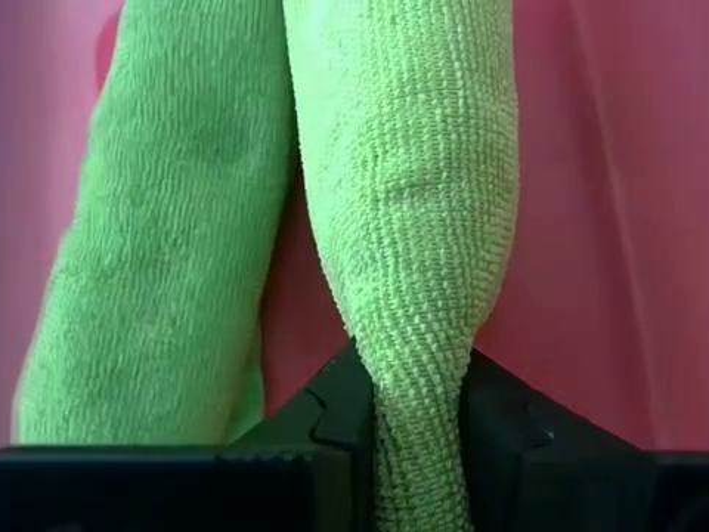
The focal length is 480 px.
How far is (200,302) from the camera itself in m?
0.111

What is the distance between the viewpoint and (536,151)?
0.128 m

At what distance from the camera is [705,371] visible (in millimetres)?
112

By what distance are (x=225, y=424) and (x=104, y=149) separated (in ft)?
0.240

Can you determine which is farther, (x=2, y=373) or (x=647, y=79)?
(x=2, y=373)

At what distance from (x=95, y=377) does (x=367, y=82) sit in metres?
0.087

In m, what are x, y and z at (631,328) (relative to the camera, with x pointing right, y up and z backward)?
(0.070, -0.016, -0.118)

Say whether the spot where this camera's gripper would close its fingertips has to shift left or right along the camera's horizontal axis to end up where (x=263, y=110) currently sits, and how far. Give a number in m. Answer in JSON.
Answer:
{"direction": "left", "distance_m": 0.035}

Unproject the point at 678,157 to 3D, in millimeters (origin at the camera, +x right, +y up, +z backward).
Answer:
(82, 28, -118)

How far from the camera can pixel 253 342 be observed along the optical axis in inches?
4.96

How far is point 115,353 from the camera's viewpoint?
0.109m

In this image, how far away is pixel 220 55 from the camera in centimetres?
11.3

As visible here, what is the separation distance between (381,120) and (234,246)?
49mm

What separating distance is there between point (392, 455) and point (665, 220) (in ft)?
0.311

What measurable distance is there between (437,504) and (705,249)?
94mm

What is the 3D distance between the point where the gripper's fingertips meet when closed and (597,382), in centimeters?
5.0

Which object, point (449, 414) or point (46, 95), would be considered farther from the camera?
point (46, 95)

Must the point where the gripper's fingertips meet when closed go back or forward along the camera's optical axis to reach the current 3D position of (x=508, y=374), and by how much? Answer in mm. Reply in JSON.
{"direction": "back", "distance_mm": 29}

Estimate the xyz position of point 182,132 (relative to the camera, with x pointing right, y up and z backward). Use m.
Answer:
(-0.039, 0.031, -0.111)

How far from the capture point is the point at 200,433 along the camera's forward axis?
0.371 ft

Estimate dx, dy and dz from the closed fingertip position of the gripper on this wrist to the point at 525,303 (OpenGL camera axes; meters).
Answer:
(0.032, 0.010, -0.016)

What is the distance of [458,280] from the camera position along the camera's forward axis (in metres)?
0.078

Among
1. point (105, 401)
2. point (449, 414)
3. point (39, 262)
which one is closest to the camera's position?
point (449, 414)

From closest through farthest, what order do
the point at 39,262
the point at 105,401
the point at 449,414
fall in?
the point at 449,414 → the point at 105,401 → the point at 39,262

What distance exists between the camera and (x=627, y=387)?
0.383 ft

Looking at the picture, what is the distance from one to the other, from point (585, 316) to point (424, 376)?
0.068 metres

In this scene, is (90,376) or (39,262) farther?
(39,262)
